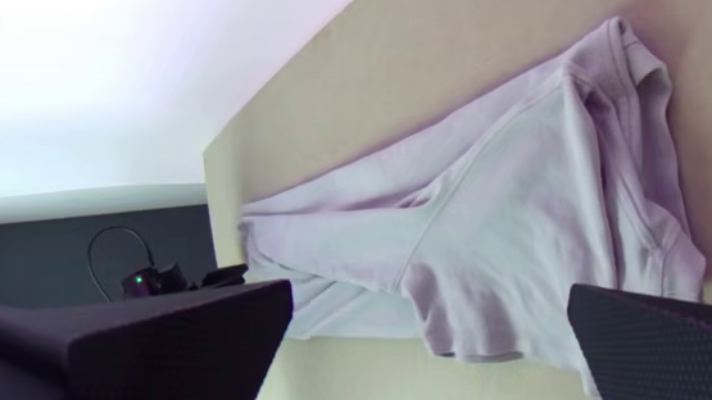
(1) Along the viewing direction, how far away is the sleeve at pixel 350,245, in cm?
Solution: 44 cm, roughly.
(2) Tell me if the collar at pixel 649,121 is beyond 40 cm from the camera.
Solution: No
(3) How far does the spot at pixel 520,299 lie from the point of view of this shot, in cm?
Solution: 28 cm from the camera.
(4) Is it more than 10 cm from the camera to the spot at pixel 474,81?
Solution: Yes
